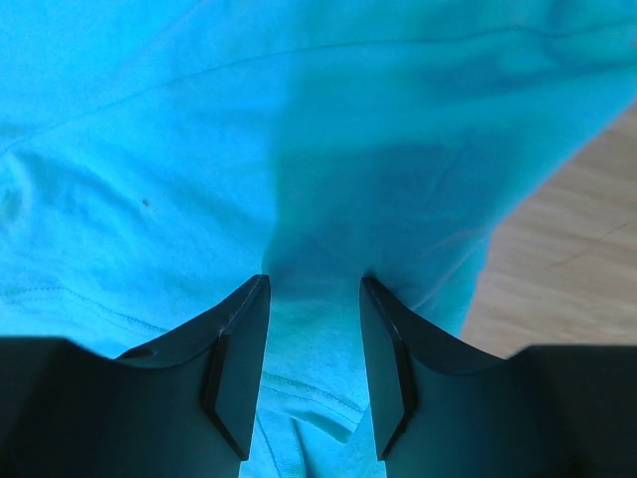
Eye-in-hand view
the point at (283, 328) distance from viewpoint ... 0.162 metres
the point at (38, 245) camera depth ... 0.163 metres
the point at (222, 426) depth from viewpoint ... 0.080 metres
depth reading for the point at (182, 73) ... 0.133 metres
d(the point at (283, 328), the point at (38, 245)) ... 0.109 metres
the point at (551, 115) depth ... 0.119 metres
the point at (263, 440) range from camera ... 0.188 metres
